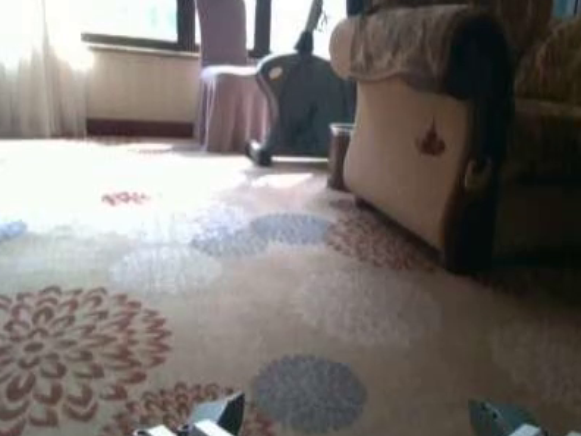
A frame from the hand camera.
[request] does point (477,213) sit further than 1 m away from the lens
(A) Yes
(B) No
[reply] (A) Yes
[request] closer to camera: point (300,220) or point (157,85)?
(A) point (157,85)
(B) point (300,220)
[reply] (B) point (300,220)
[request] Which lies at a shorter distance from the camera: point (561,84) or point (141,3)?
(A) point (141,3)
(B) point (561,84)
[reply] (B) point (561,84)
